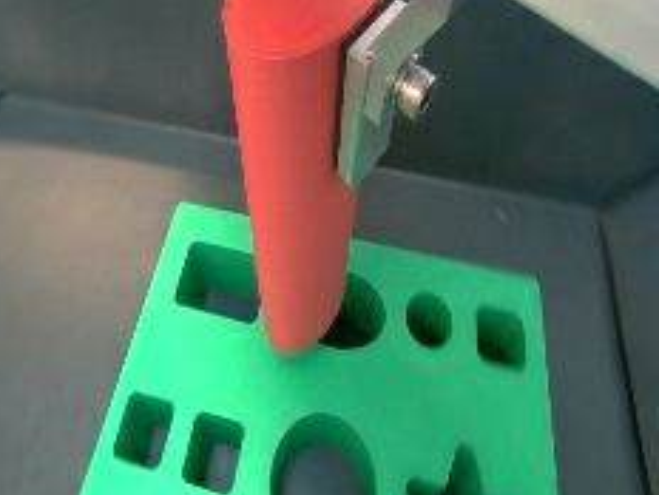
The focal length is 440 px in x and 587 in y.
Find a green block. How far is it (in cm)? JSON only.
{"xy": [430, 376], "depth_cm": 24.2}
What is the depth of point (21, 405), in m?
0.29
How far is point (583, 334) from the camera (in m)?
0.30
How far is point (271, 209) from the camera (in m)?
0.14
